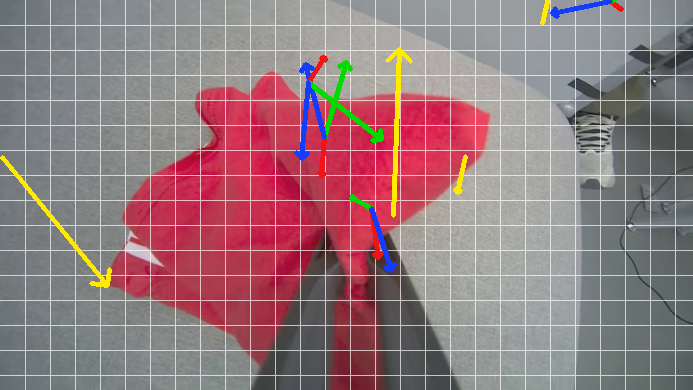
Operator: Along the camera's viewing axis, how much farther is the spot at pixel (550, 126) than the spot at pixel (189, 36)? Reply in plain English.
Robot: Something like 7.9 centimeters.
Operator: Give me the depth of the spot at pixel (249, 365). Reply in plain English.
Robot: 19.5 centimeters from the camera.
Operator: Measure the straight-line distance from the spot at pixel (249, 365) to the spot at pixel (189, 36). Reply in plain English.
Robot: About 30.3 centimeters, straight-line.
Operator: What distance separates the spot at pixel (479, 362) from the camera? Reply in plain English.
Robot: Depth: 22.6 centimeters.
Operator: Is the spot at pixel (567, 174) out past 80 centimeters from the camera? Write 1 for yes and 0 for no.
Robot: 0
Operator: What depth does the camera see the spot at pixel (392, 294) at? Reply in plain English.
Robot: About 6.8 centimeters from the camera.
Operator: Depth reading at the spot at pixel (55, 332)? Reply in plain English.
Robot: It's roughly 18.1 centimeters from the lens.
